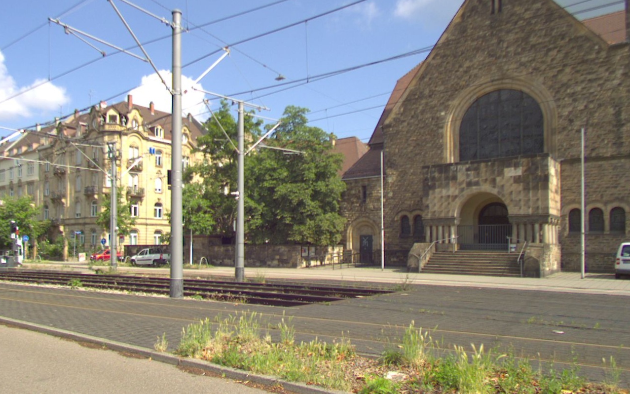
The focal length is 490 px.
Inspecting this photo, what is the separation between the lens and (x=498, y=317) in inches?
379

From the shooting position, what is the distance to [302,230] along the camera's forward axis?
3534 cm

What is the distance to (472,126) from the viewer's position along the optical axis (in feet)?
122

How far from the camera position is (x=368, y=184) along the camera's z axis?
40.4 meters

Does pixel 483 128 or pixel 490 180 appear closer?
pixel 490 180

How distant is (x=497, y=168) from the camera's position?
104 feet

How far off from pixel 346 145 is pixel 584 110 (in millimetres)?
37722

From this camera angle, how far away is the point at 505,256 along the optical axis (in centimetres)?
3044

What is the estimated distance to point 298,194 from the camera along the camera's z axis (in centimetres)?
3537

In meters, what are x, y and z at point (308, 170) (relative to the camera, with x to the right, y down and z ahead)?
(-0.60, -1.90, 36.81)

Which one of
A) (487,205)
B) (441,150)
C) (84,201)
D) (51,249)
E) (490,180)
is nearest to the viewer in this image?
(490,180)

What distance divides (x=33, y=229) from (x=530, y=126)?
61311 mm

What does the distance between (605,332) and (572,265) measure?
27.1 m

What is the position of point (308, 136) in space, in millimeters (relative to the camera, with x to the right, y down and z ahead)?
(-599, -4332, 37165)

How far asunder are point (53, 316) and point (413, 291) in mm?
10667

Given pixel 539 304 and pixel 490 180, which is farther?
pixel 490 180

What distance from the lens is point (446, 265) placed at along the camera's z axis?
31.2 meters

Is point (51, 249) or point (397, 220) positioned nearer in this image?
point (397, 220)

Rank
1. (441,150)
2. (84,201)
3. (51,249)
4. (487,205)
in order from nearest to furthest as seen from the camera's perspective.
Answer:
1. (487,205)
2. (441,150)
3. (51,249)
4. (84,201)

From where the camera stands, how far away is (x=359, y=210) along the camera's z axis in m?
40.7

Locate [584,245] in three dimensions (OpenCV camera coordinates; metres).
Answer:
(16.16, 2.97, 32.28)

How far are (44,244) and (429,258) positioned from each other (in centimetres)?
5678

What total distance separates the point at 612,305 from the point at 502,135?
2575 cm
